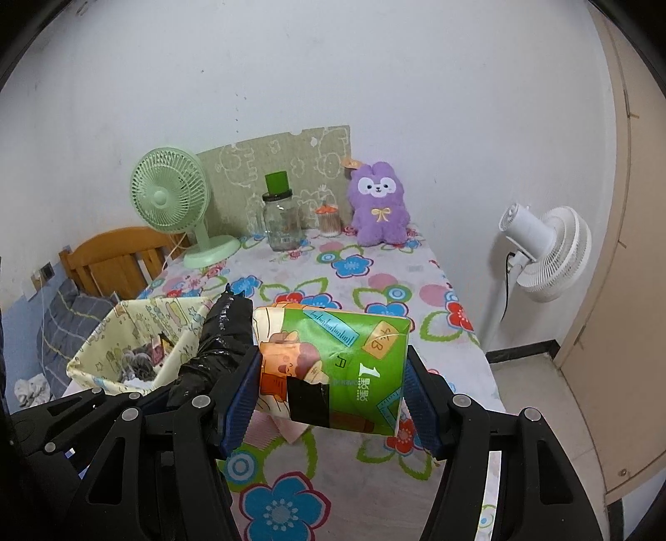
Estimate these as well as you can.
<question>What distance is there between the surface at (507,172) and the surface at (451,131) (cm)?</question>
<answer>It's about 21.9 cm.</answer>
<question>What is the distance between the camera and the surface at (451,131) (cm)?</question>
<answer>Depth: 54.8 cm.</answer>
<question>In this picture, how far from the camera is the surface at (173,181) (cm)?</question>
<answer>About 44.5 cm from the camera.</answer>
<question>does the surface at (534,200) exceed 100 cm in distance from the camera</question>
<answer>No</answer>
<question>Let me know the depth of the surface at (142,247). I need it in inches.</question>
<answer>Close to 29.6 in.</answer>
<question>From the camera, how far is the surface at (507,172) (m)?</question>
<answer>The surface at (507,172) sits about 0.582 m away.</answer>
